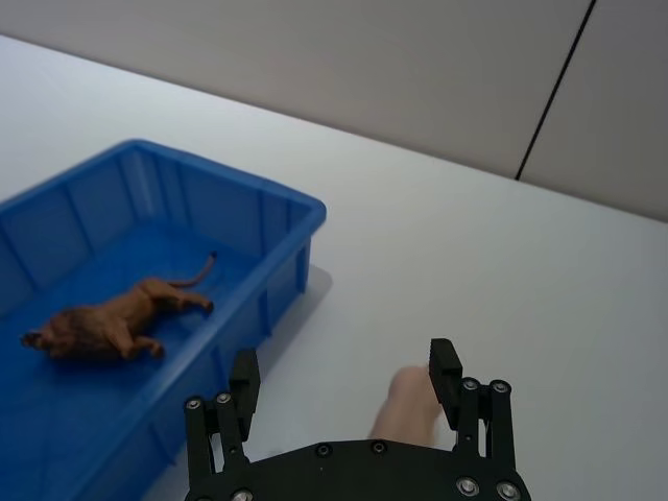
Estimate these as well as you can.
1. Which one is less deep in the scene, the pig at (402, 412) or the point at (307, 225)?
pig at (402, 412)
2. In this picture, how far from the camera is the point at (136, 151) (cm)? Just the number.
32.3
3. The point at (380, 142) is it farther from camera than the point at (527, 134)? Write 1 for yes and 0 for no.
1
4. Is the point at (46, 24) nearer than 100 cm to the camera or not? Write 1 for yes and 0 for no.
1
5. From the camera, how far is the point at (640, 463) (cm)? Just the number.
23.1
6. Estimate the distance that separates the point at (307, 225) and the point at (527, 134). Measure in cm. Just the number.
30.3
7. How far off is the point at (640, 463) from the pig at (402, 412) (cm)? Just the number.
15.4
